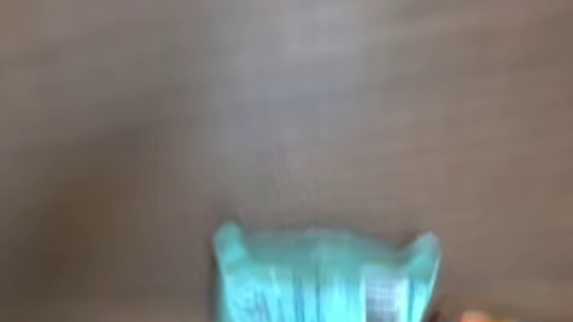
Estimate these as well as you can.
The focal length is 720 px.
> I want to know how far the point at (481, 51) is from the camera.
0.31 meters
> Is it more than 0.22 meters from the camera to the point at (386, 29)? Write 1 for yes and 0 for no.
1
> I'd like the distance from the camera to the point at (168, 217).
0.29 meters
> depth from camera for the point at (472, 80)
0.31 meters
